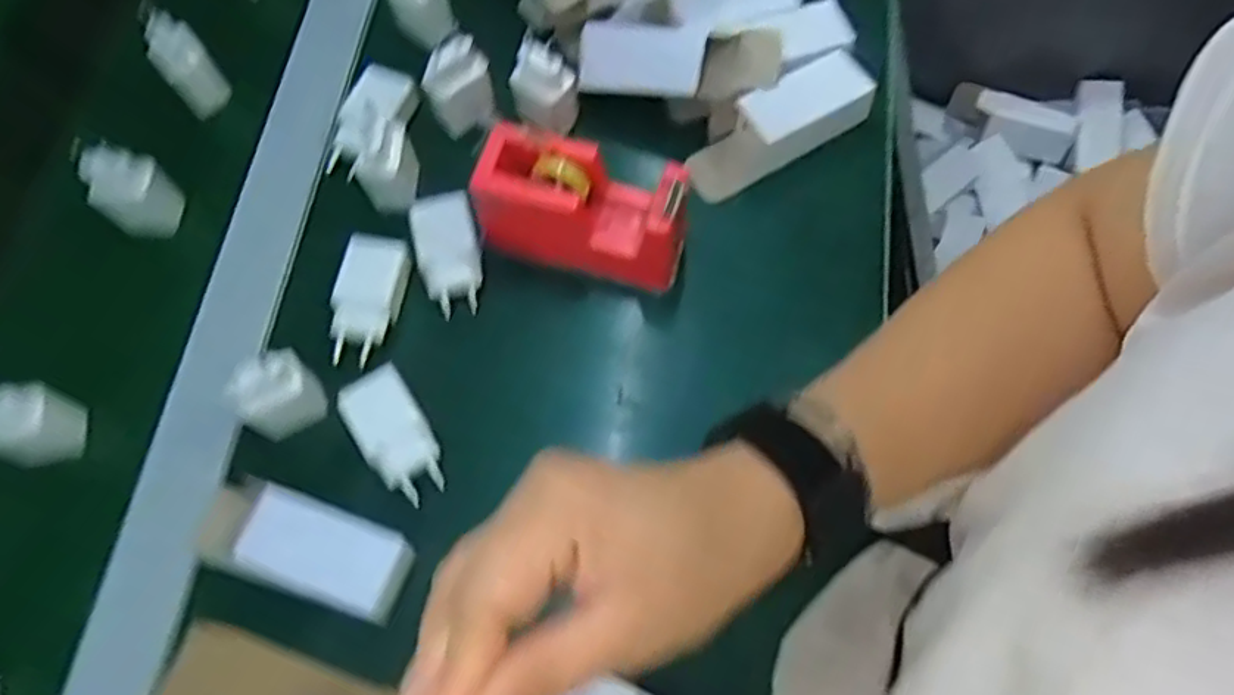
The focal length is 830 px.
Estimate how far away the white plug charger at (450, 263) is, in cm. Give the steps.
Opposite edges: (447, 192), (474, 315)
Real size ≈ 8.4 cm
Apparent size = √((474 − 447)² + (315 − 192)²) = 126 px
Distance from the camera = focal length × real size ÷ apparent size = 830 × 8.4 ÷ 126 = 55.3 cm
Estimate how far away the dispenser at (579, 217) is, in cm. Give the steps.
Opposite edges: (468, 181), (685, 234)
Real size ≈ 14.4 cm
Apparent size = √((685 − 468)² + (234 − 181)²) = 223 px
Distance from the camera = focal length × real size ÷ apparent size = 830 × 14.4 ÷ 223 = 53.6 cm
